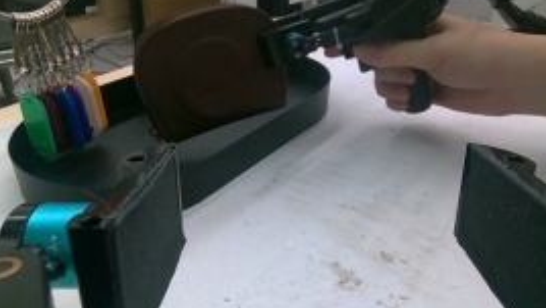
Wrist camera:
What's the actual width across the brown pouch, in meters?
about 0.090 metres
Give me the range from the camera to the brown pouch. Report lengths in meters.
about 0.312 metres
